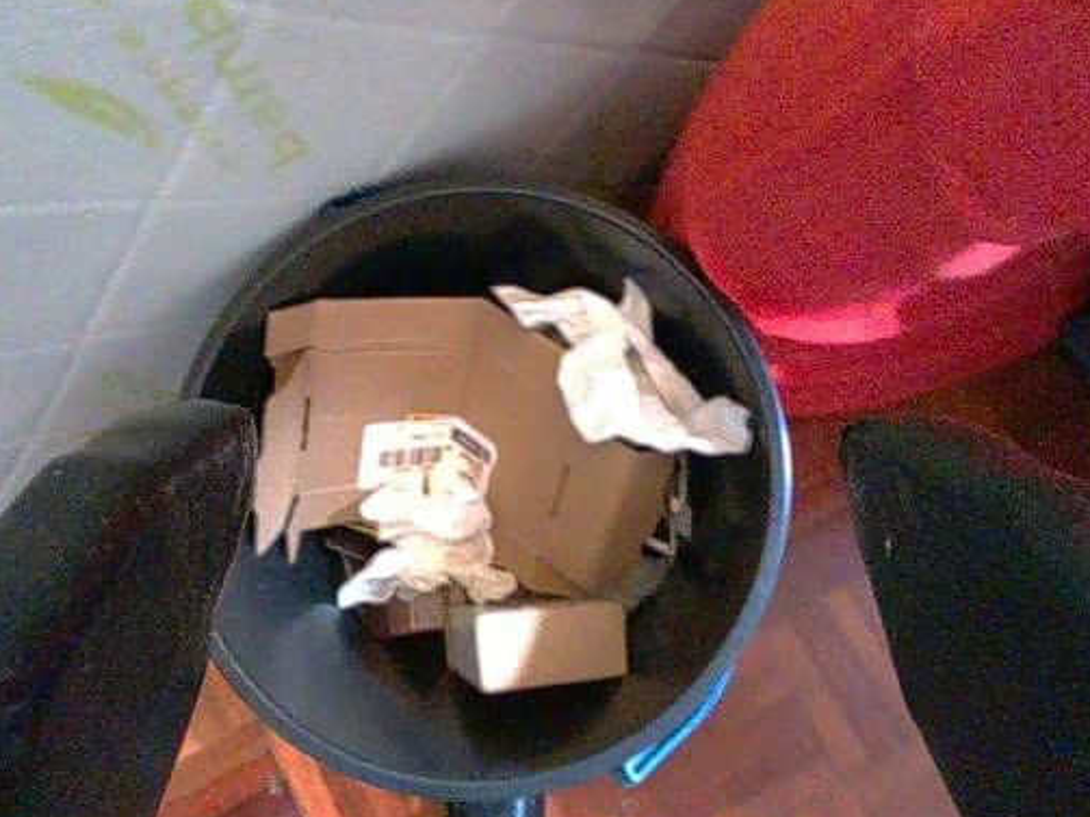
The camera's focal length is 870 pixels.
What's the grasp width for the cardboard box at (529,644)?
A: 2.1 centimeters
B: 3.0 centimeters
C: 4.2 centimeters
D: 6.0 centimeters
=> C
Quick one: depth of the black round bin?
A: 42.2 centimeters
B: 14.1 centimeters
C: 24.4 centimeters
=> A
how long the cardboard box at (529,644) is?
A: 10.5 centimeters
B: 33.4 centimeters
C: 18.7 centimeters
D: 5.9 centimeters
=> A
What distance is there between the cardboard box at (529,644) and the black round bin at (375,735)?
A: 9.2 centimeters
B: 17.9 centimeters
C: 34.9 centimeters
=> A
